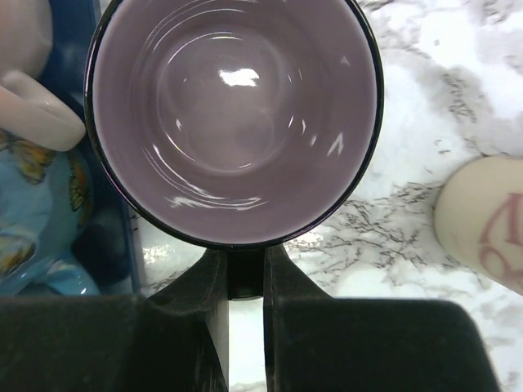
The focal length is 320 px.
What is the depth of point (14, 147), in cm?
11.7
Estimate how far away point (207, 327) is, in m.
0.07
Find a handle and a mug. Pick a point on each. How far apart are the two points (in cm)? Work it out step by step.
Handle: pixel (33, 114), depth: about 12.1 cm
Mug: pixel (46, 188), depth: about 12.9 cm
Gap across the image: about 2.8 cm
Depth gap = 12.9 - 12.1 = 0.8 cm
Total distance = sqrt(gap across the image^2 + depth gap^2) = sqrt(2.8^2 + 0.8^2) = 2.9 cm
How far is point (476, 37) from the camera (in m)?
0.20
